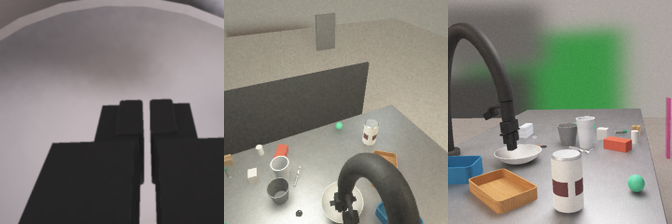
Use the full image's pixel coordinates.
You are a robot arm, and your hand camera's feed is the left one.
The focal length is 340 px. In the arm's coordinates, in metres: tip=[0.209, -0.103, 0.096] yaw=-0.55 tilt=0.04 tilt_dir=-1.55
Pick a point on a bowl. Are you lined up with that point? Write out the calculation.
Bowl: pixel (108, 64)
Going straight down, the gripper lands at: (145, 87)
Offset right in the picture ≈ -0.016 m
Offset up in the picture ≈ 0.013 m
Picture right, in the arm's axes = (cos(yaw), sin(yaw)) = (cos(-0.55), sin(-0.55)) = (0.853, -0.523)
Picture up, in the arm's axes = (-sin(yaw), cos(yaw)) = (0.523, 0.853)
Move = offset right × picture right + offset up × picture up = -0.016 × (0.853, -0.523) + 0.013 × (0.523, 0.853) = (-0.007, 0.019) m
New position = tip + move = (0.209, -0.103) + (-0.007, 0.019) = (0.202, -0.084) m
Distance to move = √((-0.007)² + 0.019²) = 0.02025 m
Lined up (within 0.02 m)? 0.02025 ≥ 0.02, so no
